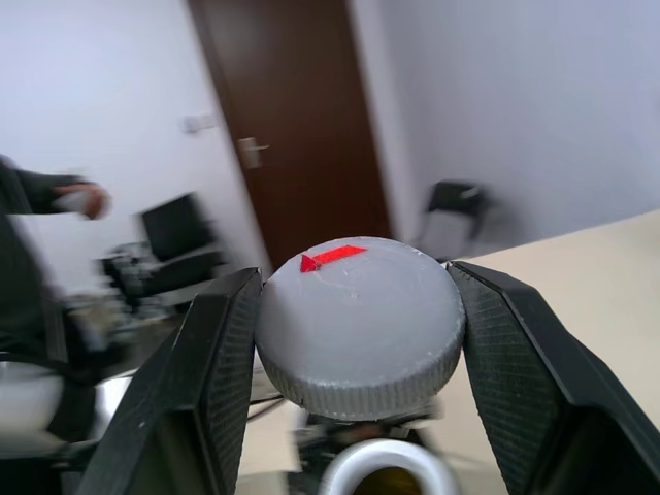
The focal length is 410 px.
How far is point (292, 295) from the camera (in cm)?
9.8
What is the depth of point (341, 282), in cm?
9.8
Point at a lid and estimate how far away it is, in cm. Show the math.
Location: (360, 323)
Edges: (257, 328), (464, 328)
Size in the image = 464 - 257 = 207 px
Real size ≈ 4.5 cm
Distance from the camera = focal length * real size / size in the image = 410 * 4.5 / 207 = 8.9 cm
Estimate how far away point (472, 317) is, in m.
0.089
